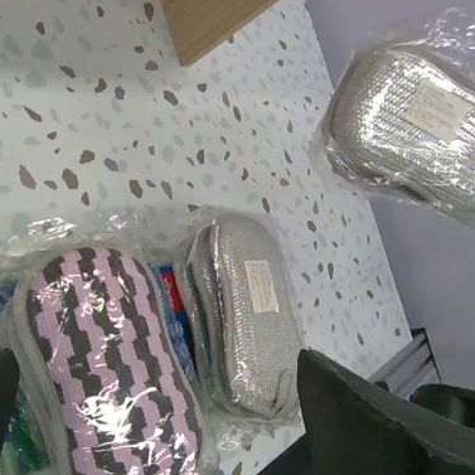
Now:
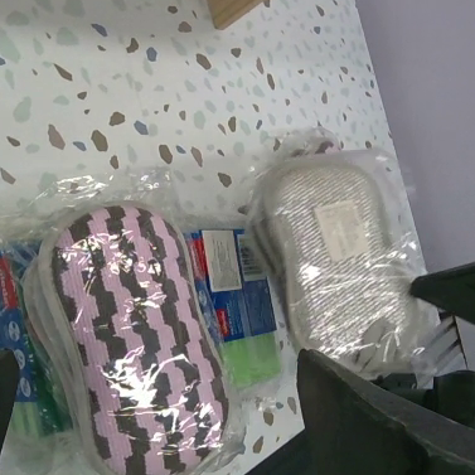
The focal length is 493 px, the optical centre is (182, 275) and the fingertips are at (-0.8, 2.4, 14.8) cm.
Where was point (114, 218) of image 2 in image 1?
[85, 259]
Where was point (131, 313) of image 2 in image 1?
[105, 350]
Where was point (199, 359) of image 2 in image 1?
[172, 391]
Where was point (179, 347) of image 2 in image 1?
[152, 380]
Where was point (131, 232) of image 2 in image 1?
[102, 272]
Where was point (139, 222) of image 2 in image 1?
[109, 262]
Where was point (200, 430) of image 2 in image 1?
[176, 461]
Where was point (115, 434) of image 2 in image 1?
[93, 469]
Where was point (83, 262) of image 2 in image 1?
[57, 303]
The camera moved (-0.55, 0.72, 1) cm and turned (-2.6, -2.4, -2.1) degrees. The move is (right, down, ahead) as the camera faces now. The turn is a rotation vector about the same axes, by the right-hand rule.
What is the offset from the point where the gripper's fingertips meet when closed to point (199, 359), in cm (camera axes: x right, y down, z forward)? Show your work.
Same point in image 1: (172, 391)
Lens distortion: small
With the camera's turn undone = (172, 391) rotated by (2.6, 2.4, 2.1) degrees = (189, 368)
Disparity in x = 189 - 199 = -10 px
Pixels from centre = 189 - 182 = 7 px
Depth = (focal length * move right - pixels from centre * move ahead) / disparity = (493 * (-0.55) - 7 * 1) / (-10) = (-271.15 - 7) / (-10) = -278.15 / (-10) = 27.8 cm
Right of the camera = (x - centre x) * depth / focal length = (199 - 182) * 27.8 / 493 = 1.0 cm
Down from the camera = (y - centre y) * depth / focal length = (359 - 275) * 27.8 / 493 = 4.7 cm
From the fingertips = (right, down, depth) - fingertips = (1.0, 4.7, 27.8) - (-0.8, 2.4, 14.8) = (1.8, 2.3, 13.0) cm
Between the fingers? no
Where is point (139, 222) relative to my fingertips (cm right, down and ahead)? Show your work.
Same point in image 1: (109, 262)
Lens distortion: small
With the camera's turn undone = (109, 262) rotated by (2.6, 2.4, 2.1) degrees = (131, 237)
Disparity in y = 237 - 222 = 15 px
Pixels from centre = 237 - 275 = -38 px
Depth = (focal length * move down - pixels from centre * move ahead) / disparity = (493 * 0.72 - (-38) * 1) / 15 = (354.96 - (-38)) / 15 = 392.96 / 15 = 26.2 cm
Right of the camera = (x - centre x) * depth / focal length = (139 - 182) * 26.2 / 493 = -2.3 cm
Down from the camera = (y - centre y) * depth / focal length = (222 - 275) * 26.2 / 493 = -2.8 cm
From the fingertips = (right, down, depth) - fingertips = (-2.3, -2.8, 26.2) - (-0.8, 2.4, 14.8) = (-1.5, -5.2, 11.4) cm
Between the fingers? no
